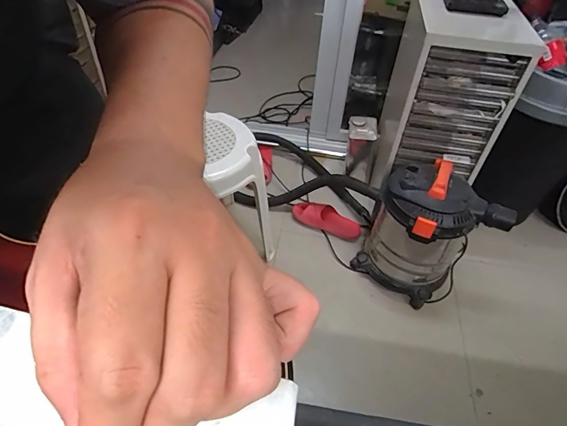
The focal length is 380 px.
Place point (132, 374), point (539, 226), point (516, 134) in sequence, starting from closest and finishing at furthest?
1. point (132, 374)
2. point (516, 134)
3. point (539, 226)

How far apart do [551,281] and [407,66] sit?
907mm

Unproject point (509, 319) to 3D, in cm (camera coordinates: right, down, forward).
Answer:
(72.2, 34.1, 120.8)

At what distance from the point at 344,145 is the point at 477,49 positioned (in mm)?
737

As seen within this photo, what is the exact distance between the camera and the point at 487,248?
4.500 feet

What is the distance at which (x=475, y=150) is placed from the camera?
3.666ft

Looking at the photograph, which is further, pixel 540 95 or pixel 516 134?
pixel 516 134

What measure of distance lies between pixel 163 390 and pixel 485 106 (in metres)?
1.136

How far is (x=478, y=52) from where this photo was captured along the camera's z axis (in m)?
0.919

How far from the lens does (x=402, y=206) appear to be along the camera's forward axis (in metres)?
1.026

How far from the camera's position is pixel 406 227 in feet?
3.302

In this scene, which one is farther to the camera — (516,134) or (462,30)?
(516,134)

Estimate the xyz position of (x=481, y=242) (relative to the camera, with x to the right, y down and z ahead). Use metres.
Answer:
(0.721, 0.106, 1.373)

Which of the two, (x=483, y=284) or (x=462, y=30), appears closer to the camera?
(x=462, y=30)

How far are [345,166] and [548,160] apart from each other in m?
0.696

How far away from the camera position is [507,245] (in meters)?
1.362

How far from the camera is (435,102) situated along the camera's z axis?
1052 mm

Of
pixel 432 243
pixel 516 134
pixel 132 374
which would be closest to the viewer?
pixel 132 374

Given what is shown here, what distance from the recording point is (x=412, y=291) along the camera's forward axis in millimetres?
1173

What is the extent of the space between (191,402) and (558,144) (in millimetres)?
1316

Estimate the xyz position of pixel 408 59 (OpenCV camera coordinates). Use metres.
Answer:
(0.463, -0.570, 1.398)

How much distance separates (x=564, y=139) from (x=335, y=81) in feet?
2.707

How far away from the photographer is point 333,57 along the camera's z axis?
4.925 ft
